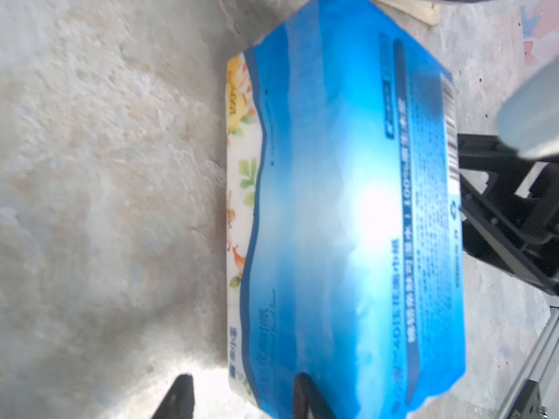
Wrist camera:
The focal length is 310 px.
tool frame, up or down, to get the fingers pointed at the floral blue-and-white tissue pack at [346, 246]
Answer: up
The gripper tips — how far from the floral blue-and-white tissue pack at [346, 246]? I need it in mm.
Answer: 51 mm
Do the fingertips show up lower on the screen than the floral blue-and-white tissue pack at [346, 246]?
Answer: yes
